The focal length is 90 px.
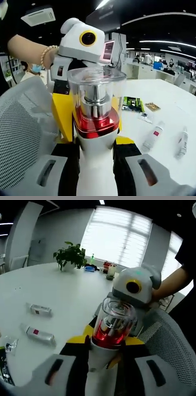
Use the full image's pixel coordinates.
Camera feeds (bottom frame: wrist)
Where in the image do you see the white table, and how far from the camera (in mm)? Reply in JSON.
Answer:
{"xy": [67, 290], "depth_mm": 504}

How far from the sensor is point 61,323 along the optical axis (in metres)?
0.27

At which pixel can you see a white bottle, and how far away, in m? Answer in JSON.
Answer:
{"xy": [111, 322], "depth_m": 0.083}

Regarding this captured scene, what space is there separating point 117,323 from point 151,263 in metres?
2.49

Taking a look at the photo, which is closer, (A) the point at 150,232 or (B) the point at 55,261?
(A) the point at 150,232

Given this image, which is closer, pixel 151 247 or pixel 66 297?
pixel 66 297

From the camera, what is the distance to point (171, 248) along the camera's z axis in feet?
4.99

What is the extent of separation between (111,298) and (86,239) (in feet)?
8.38

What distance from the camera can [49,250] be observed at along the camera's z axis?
88.97 inches

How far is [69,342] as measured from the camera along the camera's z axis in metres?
0.09

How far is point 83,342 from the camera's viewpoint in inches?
3.46

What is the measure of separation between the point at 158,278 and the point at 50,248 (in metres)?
3.15

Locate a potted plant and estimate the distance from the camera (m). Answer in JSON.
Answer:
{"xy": [71, 255], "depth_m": 0.761}

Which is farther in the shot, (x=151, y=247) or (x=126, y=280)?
(x=151, y=247)

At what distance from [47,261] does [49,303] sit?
288.9 centimetres

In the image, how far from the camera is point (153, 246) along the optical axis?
1676 millimetres

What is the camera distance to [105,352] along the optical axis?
86mm

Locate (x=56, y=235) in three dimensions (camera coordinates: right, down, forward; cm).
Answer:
(-141.7, -202.7, 202.0)

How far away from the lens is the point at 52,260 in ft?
7.83

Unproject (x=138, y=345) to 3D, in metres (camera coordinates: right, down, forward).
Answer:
(0.043, 0.052, 0.075)

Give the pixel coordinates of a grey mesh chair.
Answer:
(173, 347)
